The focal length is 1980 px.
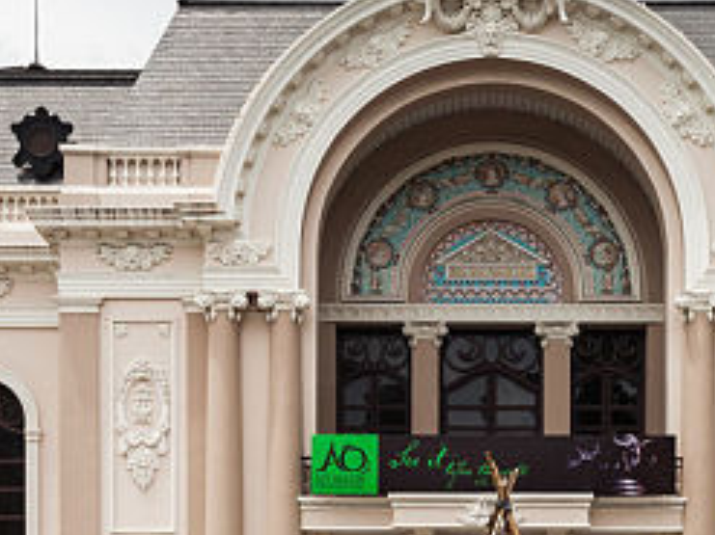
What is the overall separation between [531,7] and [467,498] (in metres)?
9.96

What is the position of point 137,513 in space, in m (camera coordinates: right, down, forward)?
(-4.36, 4.90, 39.72)

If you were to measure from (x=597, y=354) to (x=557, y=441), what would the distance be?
149 inches

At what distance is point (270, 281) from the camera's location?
39.7 meters

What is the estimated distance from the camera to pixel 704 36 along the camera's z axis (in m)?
43.2

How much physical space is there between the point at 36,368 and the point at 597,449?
11900mm

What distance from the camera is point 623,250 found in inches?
1674

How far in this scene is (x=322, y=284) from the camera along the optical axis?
42440 millimetres

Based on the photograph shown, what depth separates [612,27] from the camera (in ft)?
130

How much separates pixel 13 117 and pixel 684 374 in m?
16.5

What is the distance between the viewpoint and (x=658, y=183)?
131 ft

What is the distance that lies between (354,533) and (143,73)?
11335 millimetres

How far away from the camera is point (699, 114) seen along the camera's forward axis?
3937 cm

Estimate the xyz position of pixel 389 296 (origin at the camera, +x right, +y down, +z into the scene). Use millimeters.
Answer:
(687, 622, 42700)

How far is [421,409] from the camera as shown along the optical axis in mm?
41810

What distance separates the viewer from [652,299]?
4209 centimetres

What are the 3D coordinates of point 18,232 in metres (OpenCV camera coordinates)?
(-7.07, -0.72, 42.27)

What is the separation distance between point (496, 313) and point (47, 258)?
9451 mm
